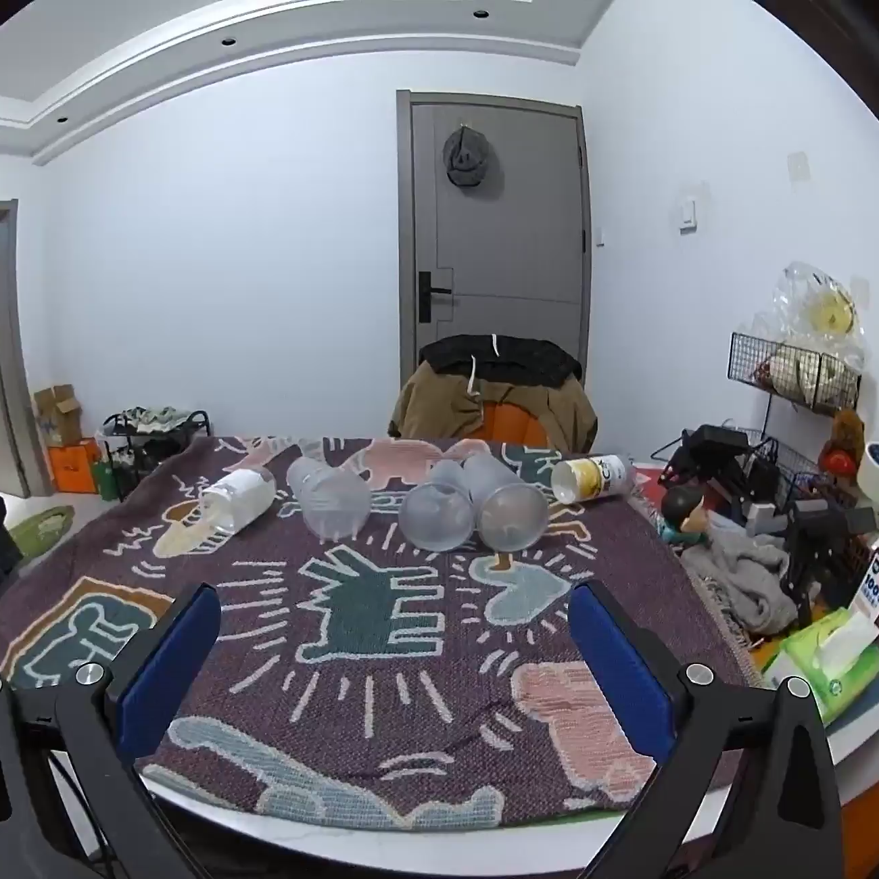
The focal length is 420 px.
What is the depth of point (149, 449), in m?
1.949
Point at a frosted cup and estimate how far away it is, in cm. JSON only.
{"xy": [512, 508], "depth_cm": 45.1}
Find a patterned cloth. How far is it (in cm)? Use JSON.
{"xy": [377, 681], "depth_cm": 30.7}
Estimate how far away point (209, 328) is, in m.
1.889
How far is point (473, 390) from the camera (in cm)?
122.8
